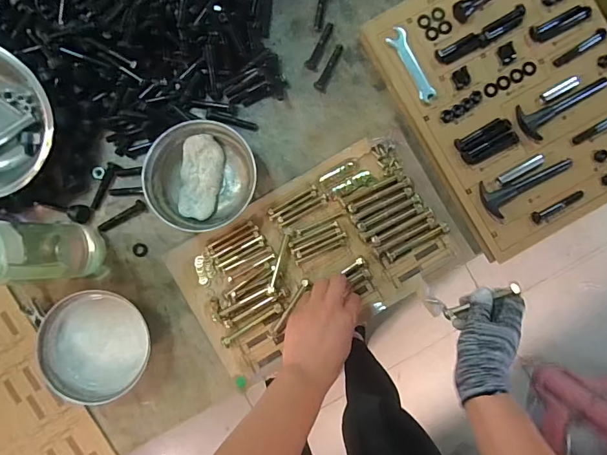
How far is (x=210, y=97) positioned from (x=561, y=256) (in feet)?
4.109

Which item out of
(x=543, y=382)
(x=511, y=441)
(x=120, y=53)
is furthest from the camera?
(x=543, y=382)

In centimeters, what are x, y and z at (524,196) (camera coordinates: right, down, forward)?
(30.9, -4.4, 55.9)

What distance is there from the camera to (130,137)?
2.040ft

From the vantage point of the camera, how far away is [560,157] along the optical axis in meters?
0.555

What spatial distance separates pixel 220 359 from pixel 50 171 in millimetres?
366

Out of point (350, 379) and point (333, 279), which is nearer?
point (333, 279)

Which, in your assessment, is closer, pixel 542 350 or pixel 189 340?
pixel 189 340

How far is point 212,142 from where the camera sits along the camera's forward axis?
592 mm

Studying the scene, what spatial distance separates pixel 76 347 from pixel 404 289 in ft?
1.527

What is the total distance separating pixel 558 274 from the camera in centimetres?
132.6

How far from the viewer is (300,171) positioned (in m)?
0.609

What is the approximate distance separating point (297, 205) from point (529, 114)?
0.351 m

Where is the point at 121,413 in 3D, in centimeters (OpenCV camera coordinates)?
(-26.1, 26.9, 61.1)

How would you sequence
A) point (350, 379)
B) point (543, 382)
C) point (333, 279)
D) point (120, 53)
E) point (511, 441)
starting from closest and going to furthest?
point (511, 441), point (333, 279), point (120, 53), point (350, 379), point (543, 382)

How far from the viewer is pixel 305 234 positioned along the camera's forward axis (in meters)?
0.596

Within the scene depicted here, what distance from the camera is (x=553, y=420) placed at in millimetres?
1181

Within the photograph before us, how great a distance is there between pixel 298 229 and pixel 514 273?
1024 mm

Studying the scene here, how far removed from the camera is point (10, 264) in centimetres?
43.2

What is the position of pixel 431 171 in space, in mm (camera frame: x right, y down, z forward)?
(188, -82, 596)

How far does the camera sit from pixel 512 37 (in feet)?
1.886

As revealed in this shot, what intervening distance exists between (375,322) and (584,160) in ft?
2.767

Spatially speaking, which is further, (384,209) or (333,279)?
(384,209)
